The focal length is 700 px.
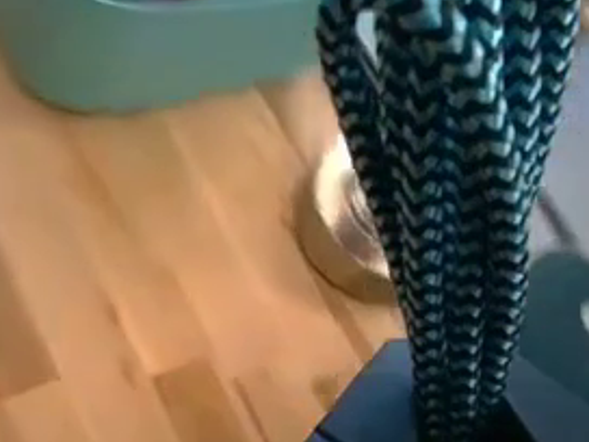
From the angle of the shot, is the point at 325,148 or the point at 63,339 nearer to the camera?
the point at 63,339

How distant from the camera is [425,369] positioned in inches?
3.13

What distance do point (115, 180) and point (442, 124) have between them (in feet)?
1.412

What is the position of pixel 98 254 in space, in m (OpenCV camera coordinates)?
(-0.118, 0.021, 0.447)

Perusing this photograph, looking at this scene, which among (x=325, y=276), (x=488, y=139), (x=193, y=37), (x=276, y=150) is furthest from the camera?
(x=276, y=150)

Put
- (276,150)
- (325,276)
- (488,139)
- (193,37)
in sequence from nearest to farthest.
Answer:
1. (488,139)
2. (193,37)
3. (325,276)
4. (276,150)

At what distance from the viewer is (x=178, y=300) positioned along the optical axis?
453 mm

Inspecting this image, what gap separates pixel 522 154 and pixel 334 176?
17.29 inches

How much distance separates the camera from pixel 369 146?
74 millimetres

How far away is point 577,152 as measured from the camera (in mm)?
2221

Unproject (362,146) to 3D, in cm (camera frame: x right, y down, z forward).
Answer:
(0.7, -0.8, 7.4)

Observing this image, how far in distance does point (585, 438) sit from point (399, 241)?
0.093ft

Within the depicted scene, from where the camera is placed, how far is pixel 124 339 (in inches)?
16.78

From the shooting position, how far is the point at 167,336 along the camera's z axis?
1.434ft

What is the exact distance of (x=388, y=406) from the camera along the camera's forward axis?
0.079m

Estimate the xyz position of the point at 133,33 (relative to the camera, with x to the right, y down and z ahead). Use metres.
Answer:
(-0.089, -0.106, 0.415)

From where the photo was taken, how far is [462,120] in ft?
0.222

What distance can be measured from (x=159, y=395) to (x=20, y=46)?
23.1 cm

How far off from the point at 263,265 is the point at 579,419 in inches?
16.60

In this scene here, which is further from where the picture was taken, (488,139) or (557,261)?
(557,261)

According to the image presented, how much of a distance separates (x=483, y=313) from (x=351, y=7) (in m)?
0.035

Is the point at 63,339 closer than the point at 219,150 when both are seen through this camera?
Yes

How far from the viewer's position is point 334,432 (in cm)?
7.3
